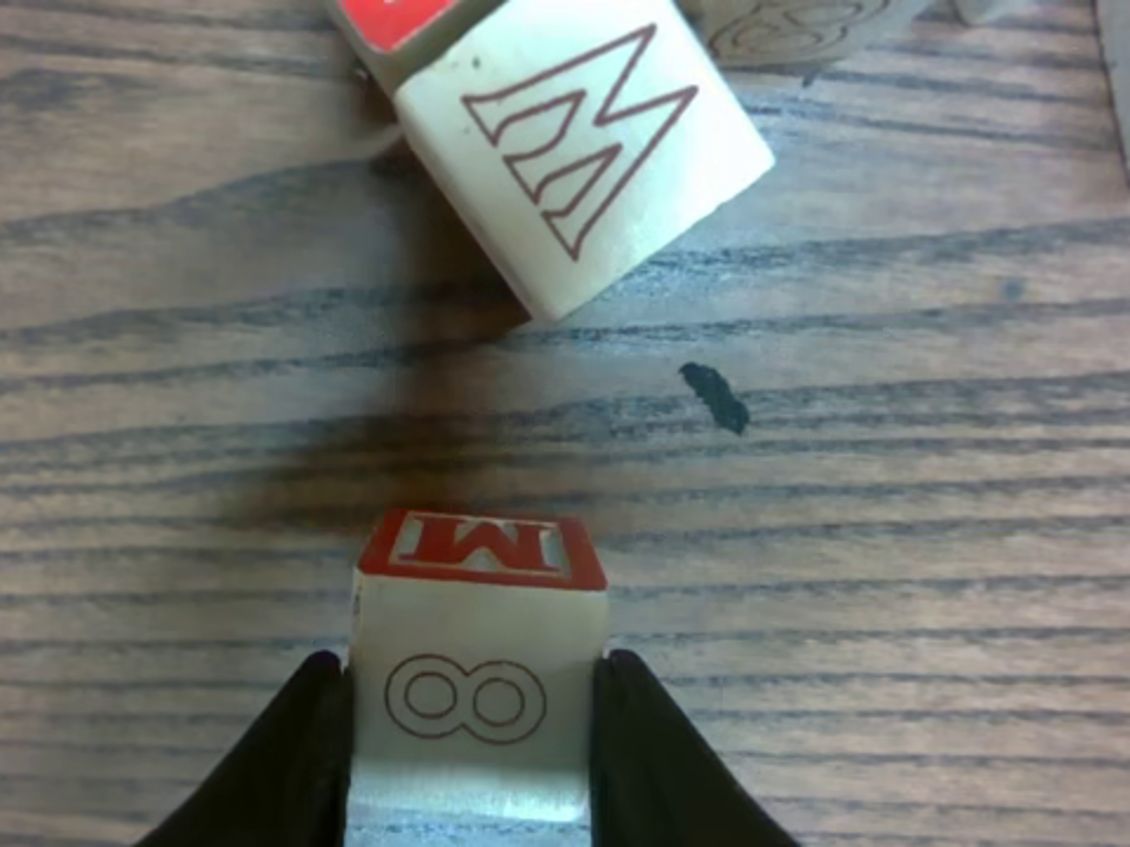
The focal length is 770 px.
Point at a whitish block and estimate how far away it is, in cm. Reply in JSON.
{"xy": [587, 142], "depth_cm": 8.1}
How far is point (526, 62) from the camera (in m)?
0.080
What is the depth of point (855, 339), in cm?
11.3
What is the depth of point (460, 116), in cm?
8.2
